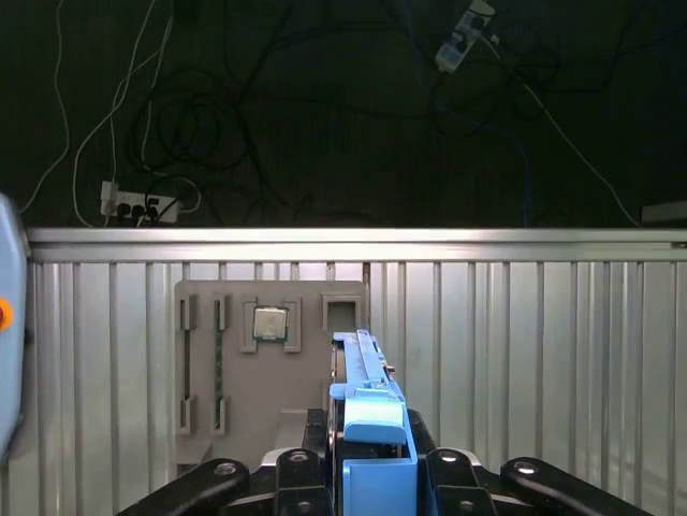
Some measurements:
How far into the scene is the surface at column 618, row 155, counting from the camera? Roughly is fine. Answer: Close to 134 centimeters.
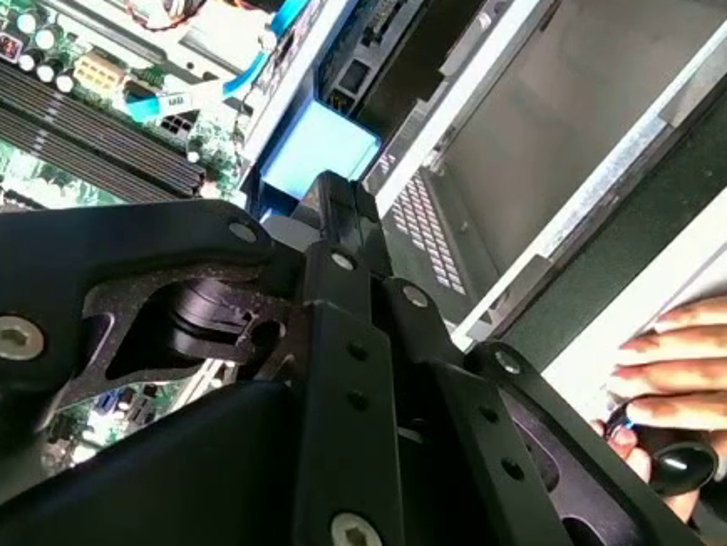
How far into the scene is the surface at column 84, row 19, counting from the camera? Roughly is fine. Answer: Close to 29 centimeters.
